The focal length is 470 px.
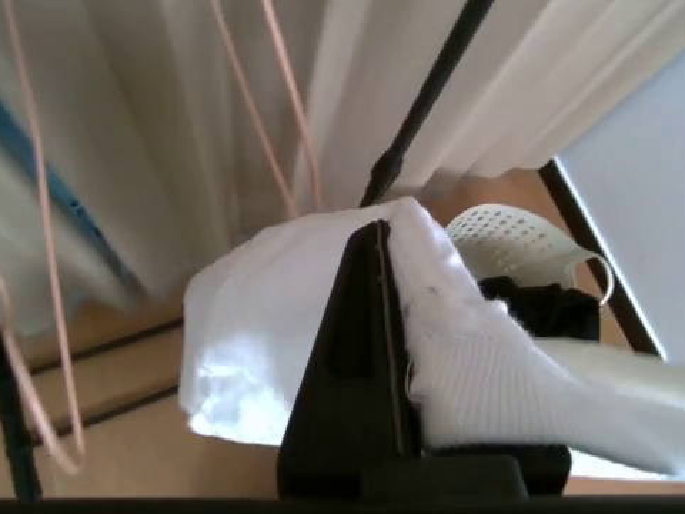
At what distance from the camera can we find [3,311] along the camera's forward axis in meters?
1.004

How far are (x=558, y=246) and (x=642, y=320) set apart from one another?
1.680 feet

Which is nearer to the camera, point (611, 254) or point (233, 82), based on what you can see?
point (233, 82)

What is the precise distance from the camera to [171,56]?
0.545m

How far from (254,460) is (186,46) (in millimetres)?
995

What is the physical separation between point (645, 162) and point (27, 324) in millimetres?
1694

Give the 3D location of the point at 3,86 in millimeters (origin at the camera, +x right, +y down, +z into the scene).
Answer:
(-357, -180, 500)

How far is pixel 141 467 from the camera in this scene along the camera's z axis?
3.720 feet

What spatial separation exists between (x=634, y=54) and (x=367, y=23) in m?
0.806

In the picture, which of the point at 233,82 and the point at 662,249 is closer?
the point at 233,82

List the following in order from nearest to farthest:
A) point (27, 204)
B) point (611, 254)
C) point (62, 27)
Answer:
1. point (62, 27)
2. point (27, 204)
3. point (611, 254)

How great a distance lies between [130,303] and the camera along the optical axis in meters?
1.224

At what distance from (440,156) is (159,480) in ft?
3.433

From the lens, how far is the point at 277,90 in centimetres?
73.3

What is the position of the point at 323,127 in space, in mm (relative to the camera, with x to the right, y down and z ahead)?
(-40, -276, 993)

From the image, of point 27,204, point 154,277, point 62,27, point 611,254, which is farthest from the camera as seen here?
point 611,254

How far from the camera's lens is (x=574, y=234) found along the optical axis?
161.8 cm

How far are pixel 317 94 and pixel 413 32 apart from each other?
0.177 metres

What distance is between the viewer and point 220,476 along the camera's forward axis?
1160 millimetres

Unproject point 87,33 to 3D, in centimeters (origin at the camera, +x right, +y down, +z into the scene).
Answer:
(-29.7, -26.1, 55.1)

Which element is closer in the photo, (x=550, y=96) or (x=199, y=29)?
(x=199, y=29)

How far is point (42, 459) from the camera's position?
110.0 cm

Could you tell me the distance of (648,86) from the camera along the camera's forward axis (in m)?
1.235
